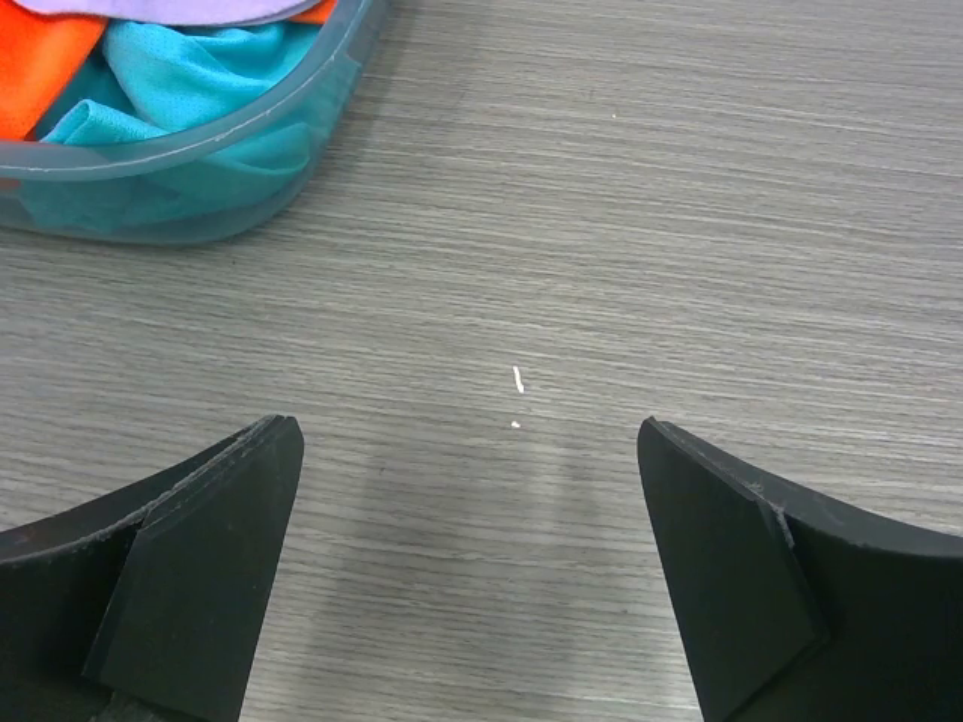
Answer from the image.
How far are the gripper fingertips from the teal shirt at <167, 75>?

Around 155mm to the teal shirt at <167, 75>.

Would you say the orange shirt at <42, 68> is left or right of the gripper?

Looks like left.

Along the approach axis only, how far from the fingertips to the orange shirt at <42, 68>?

100mm from the fingertips.

